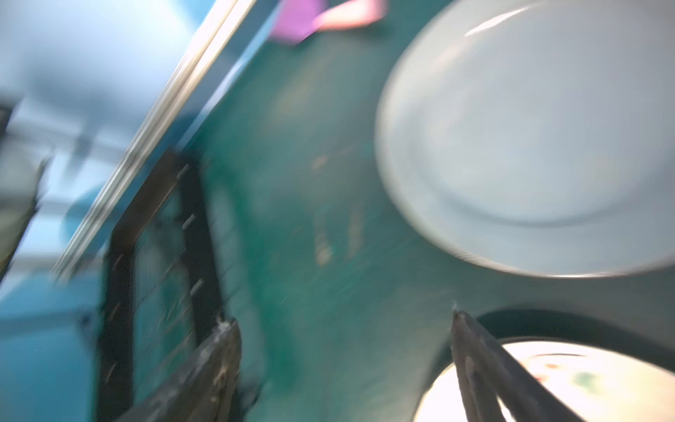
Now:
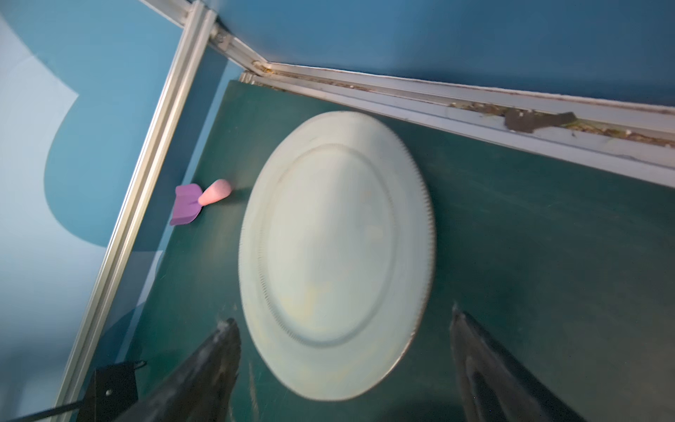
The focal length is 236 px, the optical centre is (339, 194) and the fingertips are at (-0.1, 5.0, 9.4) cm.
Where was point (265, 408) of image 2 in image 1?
[372, 244]
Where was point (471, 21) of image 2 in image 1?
out of view
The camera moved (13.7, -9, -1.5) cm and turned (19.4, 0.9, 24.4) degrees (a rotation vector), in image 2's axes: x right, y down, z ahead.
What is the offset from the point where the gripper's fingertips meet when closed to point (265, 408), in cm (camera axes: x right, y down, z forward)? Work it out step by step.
Match in image 1: (372, 244)
Lens distortion: small
With the camera's turn undone = (372, 244) rotated by (-19.4, -0.9, -24.4) degrees = (411, 314)
Parallax in x = 411 − 265 = 146 px
Pixels from centre = 411 − 339 = 72 px
Depth = (focal length × move right − pixels from centre × move ahead) ÷ parallax = (236 × 13.7 − 72 × (-1.5)) ÷ 146 = (3233.2 − (-108)) ÷ 146 = 3341.2 ÷ 146 = 22.9 cm
Right of the camera ≈ -7.2 cm
Down from the camera ≈ 19.5 cm
From the fingertips = (right, down, depth) − fingertips = (-7.2, 19.5, 22.9) − (-0.1, 5.0, 9.4) = (-7.1, 14.5, 13.5) cm
Between the fingers? no
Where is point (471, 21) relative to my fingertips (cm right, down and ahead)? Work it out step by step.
Match in image 1: out of view, so can't triangulate
Depth by eye ≈ 16.2 cm
Right of the camera ≈ 9.1 cm
Down from the camera ≈ -11.0 cm
From the fingertips = (right, down, depth) − fingertips = (9.1, -11.0, 16.2) − (-0.1, 5.0, 9.4) = (9.2, -16.0, 6.8) cm
Between the fingers? no
